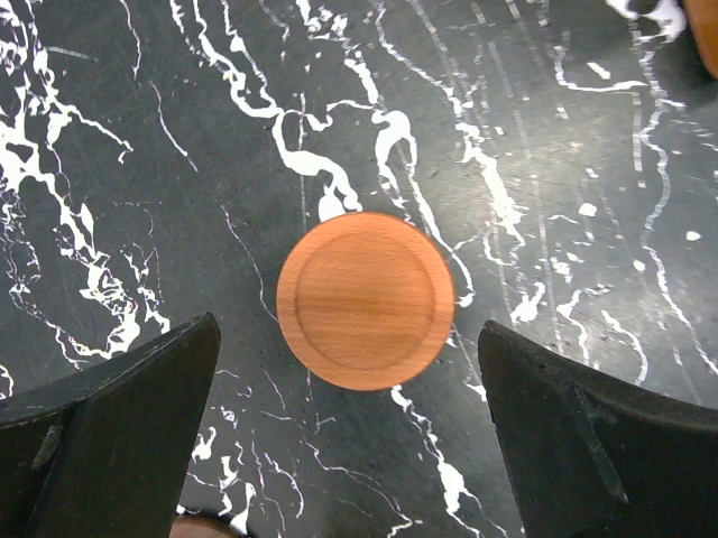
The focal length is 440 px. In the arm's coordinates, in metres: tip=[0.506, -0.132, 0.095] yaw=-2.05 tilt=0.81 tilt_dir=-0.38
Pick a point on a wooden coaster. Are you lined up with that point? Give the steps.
Wooden coaster: pixel (365, 291)
Where the gripper would land if lowered straight down: (363, 300)
Error right in the picture ≈ 0.001 m
Error up in the picture ≈ 0.004 m
Picture right, in the arm's axes = (cos(yaw), sin(yaw)) = (cos(-2.05), sin(-2.05)) = (-0.461, -0.887)
Picture up, in the arm's axes = (-sin(yaw), cos(yaw)) = (0.887, -0.461)
Move = error right × picture right + error up × picture up = 0.001 × (-0.461, -0.887) + 0.004 × (0.887, -0.461) = (0.003, -0.003) m
New position = tip + move = (0.506, -0.132) + (0.003, -0.003) = (0.509, -0.135) m
Length of the move = √(0.003² + (-0.003)²) = 0.004 m
Lined up (within 0.02 m)? 0.004 < 0.02, so yes
